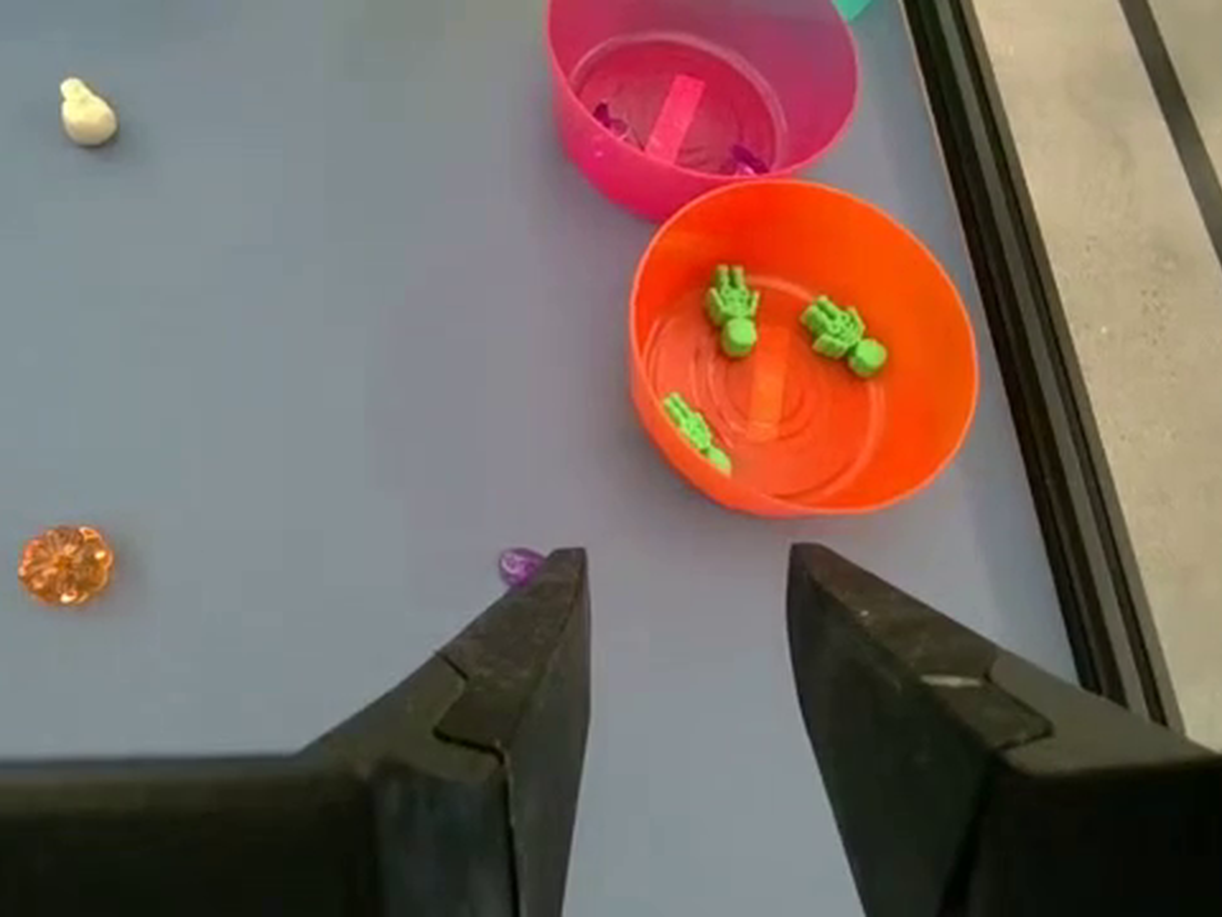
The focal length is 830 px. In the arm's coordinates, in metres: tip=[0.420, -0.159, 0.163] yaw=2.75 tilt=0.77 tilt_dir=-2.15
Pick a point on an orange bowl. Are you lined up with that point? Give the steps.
Orange bowl: at (912, 406)
Going straight down, the gripper lands at: (544, 713)
Offset right in the picture ~ 0.125 m
Offset up in the picture ~ 0.104 m
Picture right, in the arm's axes = (cos(yaw), sin(yaw)) = (cos(2.75), sin(2.75)) = (-0.924, 0.382)
Picture up, in the arm's axes = (-sin(yaw), cos(yaw)) = (-0.382, -0.924)
Move = offset right * picture right + offset up * picture up = 0.125 * (-0.924, 0.382) + 0.104 * (-0.382, -0.924) = (-0.155, -0.048) m
New position = tip + move = (0.420, -0.159) + (-0.155, -0.048) = (0.265, -0.207) m
Length of the move = sqrt((-0.155)**2 + (-0.048)**2) = 0.162 m
Lined up (within 0.02 m)? 0.162 >= 0.02, so no
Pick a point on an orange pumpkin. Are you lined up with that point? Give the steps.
Orange pumpkin: at (64, 561)
Going straight down, the gripper lands at: (544, 713)
Offset right in the picture ~ -0.143 m
Offset up in the picture ~ 0.038 m
Picture right, in the arm's axes = (cos(yaw), sin(yaw)) = (cos(2.75), sin(2.75)) = (-0.924, 0.382)
Picture up, in the arm's axes = (-sin(yaw), cos(yaw)) = (-0.382, -0.924)
Move = offset right * picture right + offset up * picture up = -0.143 * (-0.924, 0.382) + 0.038 * (-0.382, -0.924) = (0.118, -0.090) m
New position = tip + move = (0.420, -0.159) + (0.118, -0.090) = (0.538, -0.249) m
Length of the move = sqrt(0.118**2 + (-0.090)**2) = 0.148 m
Lined up (within 0.02 m)? 0.148 >= 0.02, so no
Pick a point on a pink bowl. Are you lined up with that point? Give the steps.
Pink bowl: at (635, 154)
Going straight down, the gripper lands at: (544, 713)
Offset right in the picture ~ 0.020 m
Offset up in the picture ~ 0.179 m
Picture right, in the arm's axes = (cos(yaw), sin(yaw)) = (cos(2.75), sin(2.75)) = (-0.924, 0.382)
Picture up, in the arm's axes = (-sin(yaw), cos(yaw)) = (-0.382, -0.924)
Move = offset right * picture right + offset up * picture up = 0.020 * (-0.924, 0.382) + 0.179 * (-0.382, -0.924) = (-0.087, -0.158) m
New position = tip + move = (0.420, -0.159) + (-0.087, -0.158) = (0.333, -0.317) m
Length of the move = sqrt((-0.087)**2 + (-0.158)**2) = 0.180 m
Lined up (within 0.02 m)? 0.180 >= 0.02, so no
